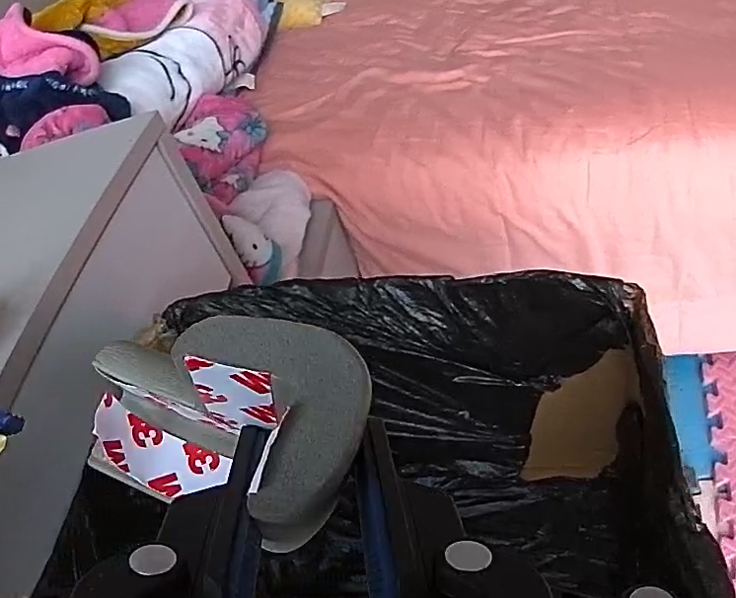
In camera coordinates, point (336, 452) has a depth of 3.6 in.
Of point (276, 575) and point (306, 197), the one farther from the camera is point (306, 197).
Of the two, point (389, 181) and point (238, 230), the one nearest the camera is point (238, 230).
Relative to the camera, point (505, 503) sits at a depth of 17.9 in.
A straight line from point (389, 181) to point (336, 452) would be 29.6 in long.
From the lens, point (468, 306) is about 13.8 in away.
